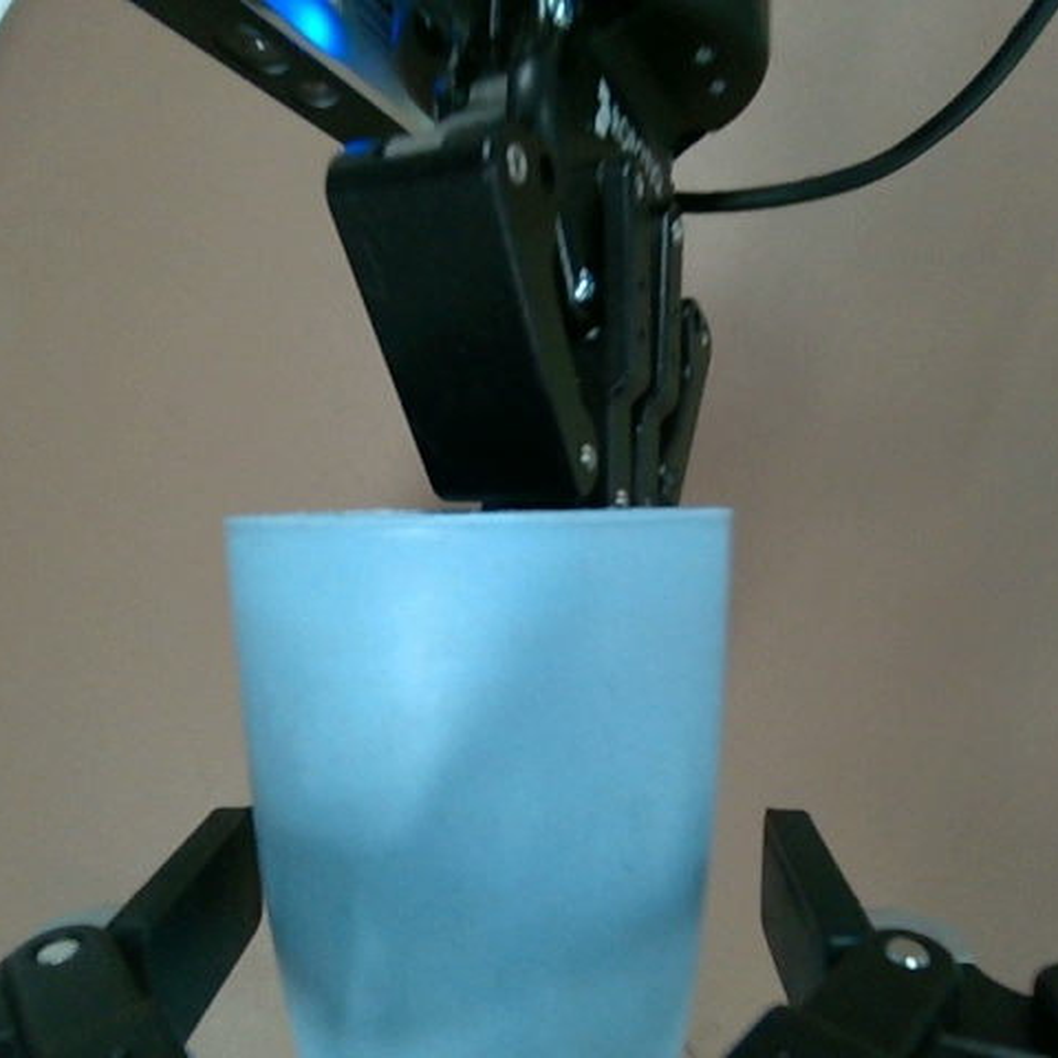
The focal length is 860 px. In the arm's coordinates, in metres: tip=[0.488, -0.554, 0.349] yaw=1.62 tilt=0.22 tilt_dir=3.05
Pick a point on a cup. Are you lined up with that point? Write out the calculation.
Cup: pixel (481, 774)
Spot straight below the gripper: (510, 861)
Error right in the picture ~ -0.002 m
Error up in the picture ~ 0.023 m
Picture right, in the arm's axes = (cos(yaw), sin(yaw)) = (cos(1.62), sin(1.62)) = (-0.049, 0.999)
Picture up, in the arm's axes = (-sin(yaw), cos(yaw)) = (-0.999, -0.049)
Move = error right * picture right + error up * picture up = -0.002 * (-0.049, 0.999) + 0.023 * (-0.999, -0.049) = (-0.023, -0.003) m
New position = tip + move = (0.488, -0.554) + (-0.023, -0.003) = (0.465, -0.557) m
Length of the move = sqrt((-0.023)**2 + (-0.003)**2) = 0.023 m
Lined up (within 0.02 m)? 0.023 >= 0.02, so no
